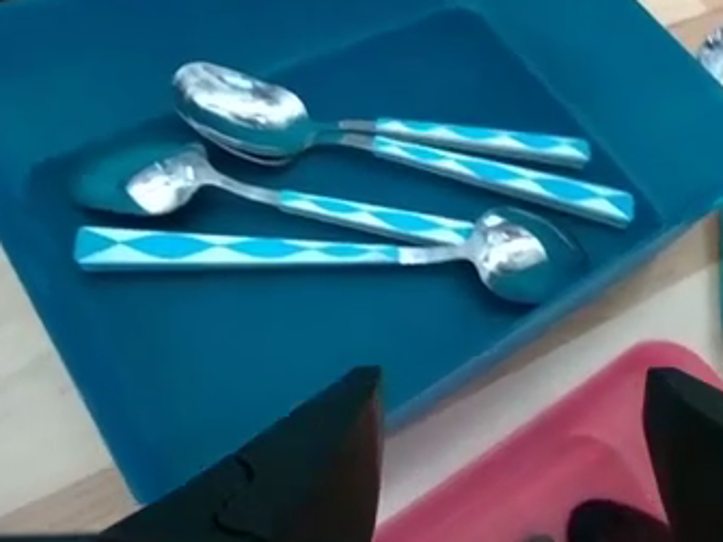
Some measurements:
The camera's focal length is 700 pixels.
- measured depth of the blue tray at x=404, y=31 (centimetres): 35
- range to the red tray at x=618, y=419 (centimetres): 27
- Euclidean the blue tray at x=404, y=31–the red tray at x=618, y=419 (centimetres): 21
- the spot at pixel x=499, y=188 observed depth (centimetres): 30
- larger camera distance the spot at pixel x=380, y=128 or the spot at pixel x=598, y=515: spot at pixel x=380, y=128
- the spot at pixel x=124, y=178 distance from lens (centimetres): 29
- range to the spot at pixel x=31, y=186 (centimetres): 29
